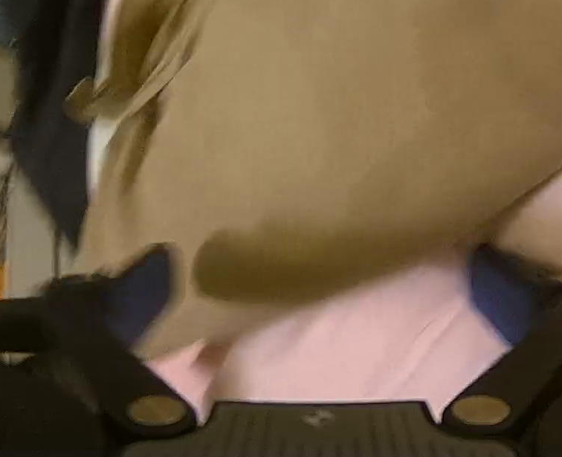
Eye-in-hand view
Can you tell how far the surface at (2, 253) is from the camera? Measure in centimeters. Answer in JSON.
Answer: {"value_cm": 136.9}
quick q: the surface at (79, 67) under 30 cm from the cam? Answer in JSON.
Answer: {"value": false}
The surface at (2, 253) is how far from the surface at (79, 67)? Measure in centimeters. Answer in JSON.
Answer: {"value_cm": 95.7}
